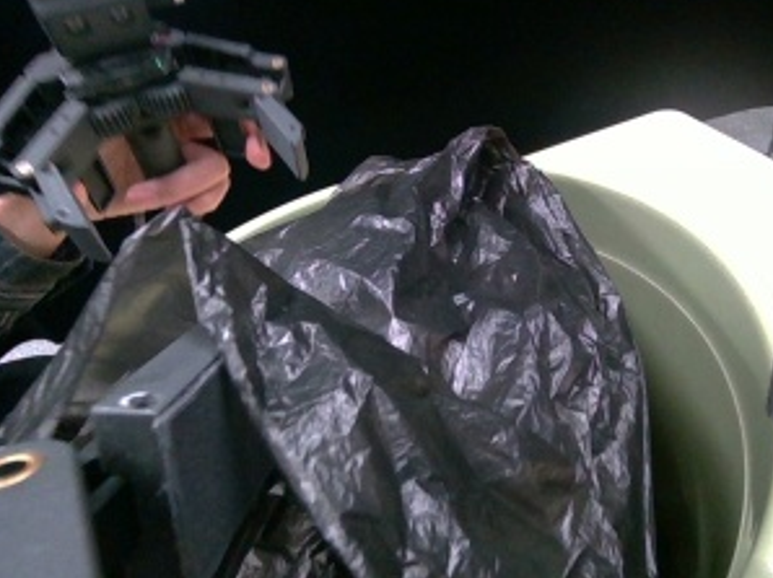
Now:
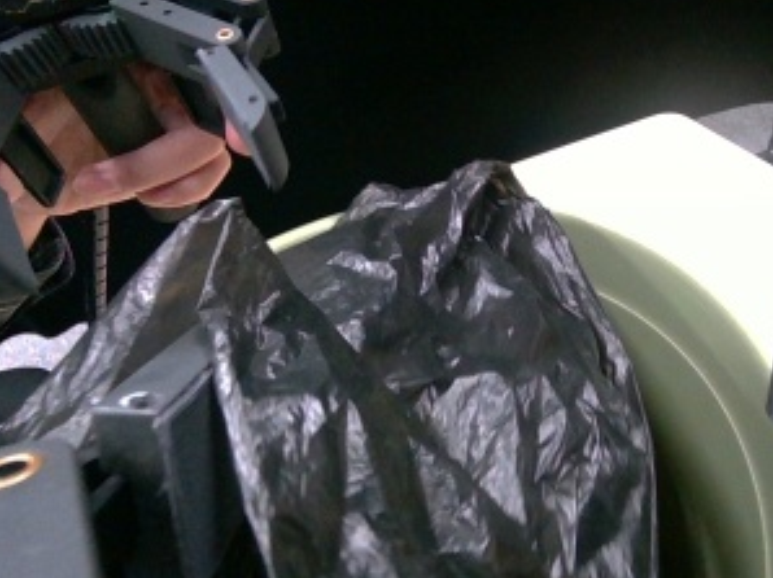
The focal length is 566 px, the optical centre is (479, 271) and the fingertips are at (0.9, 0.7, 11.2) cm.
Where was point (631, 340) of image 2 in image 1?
[628, 291]
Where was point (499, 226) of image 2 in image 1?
[495, 189]
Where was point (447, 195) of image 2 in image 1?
[447, 159]
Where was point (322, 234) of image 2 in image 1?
[331, 203]
